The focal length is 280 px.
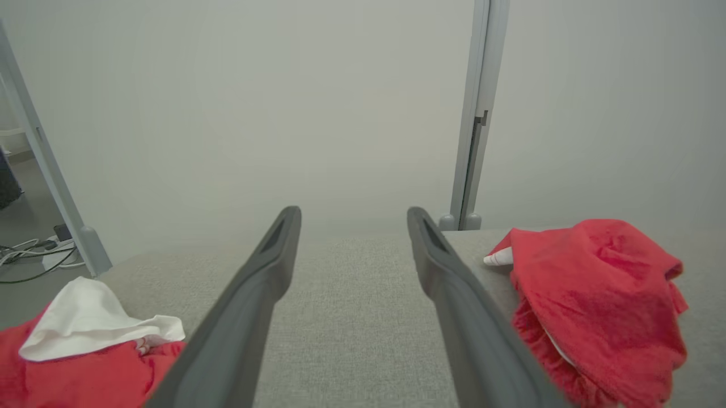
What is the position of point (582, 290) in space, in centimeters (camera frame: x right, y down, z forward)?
(14.8, 6.4, 18.3)

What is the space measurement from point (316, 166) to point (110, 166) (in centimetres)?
49.2

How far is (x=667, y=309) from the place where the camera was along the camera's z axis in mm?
163

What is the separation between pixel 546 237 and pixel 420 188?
42.2 cm

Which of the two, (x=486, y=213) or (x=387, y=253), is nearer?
(x=387, y=253)

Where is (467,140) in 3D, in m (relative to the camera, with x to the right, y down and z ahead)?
(0.240, -0.127, 0.637)

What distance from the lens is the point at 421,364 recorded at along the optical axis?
8.77 inches

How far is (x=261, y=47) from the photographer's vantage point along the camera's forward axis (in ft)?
1.796

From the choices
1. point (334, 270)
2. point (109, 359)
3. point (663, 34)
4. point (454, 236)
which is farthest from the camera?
point (663, 34)

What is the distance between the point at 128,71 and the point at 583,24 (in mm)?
935

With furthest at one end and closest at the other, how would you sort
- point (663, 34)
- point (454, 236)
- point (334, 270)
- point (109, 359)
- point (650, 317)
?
point (663, 34), point (454, 236), point (334, 270), point (109, 359), point (650, 317)

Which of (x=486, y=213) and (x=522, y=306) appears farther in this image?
(x=486, y=213)

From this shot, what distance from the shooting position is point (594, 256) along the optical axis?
0.194 metres

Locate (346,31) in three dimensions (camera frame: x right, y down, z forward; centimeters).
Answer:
(-3.2, -32.2, 53.9)

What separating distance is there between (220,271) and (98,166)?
56.1 cm

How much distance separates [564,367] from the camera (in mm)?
183

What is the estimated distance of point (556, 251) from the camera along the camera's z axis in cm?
21.6

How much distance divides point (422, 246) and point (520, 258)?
0.204 metres

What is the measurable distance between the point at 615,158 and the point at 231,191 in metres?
0.935

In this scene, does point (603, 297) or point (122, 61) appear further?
point (122, 61)

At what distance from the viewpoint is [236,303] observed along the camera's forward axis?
0.217ft

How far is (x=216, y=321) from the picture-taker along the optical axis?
0.204 feet

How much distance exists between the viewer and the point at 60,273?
91.1 cm
